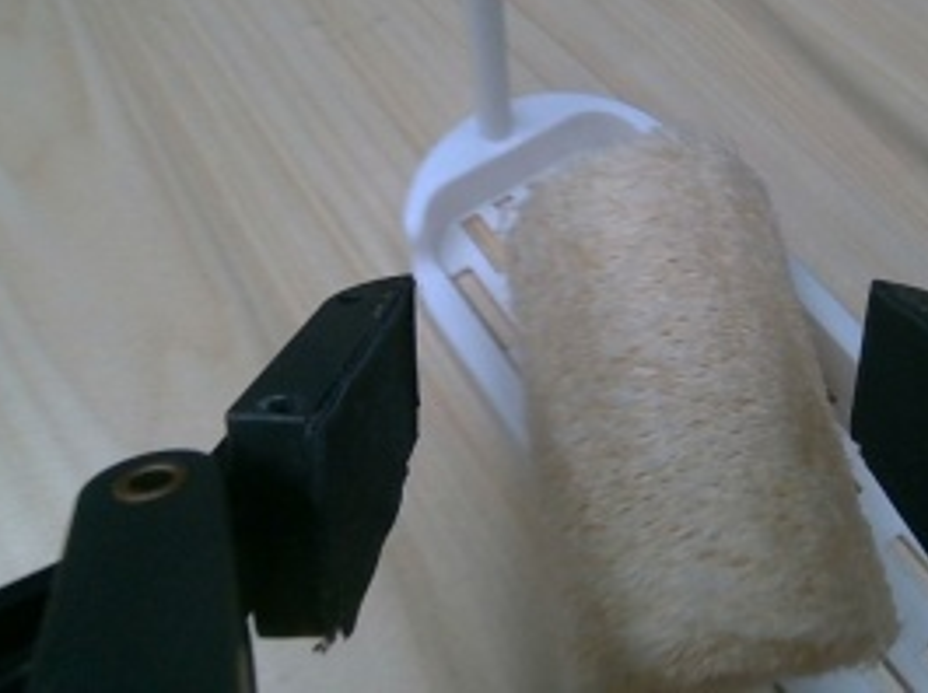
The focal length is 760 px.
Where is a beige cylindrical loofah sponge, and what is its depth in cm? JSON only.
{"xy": [730, 586], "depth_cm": 9.2}
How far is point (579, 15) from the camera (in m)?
0.212
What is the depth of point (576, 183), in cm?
12.3
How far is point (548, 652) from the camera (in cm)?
13.4
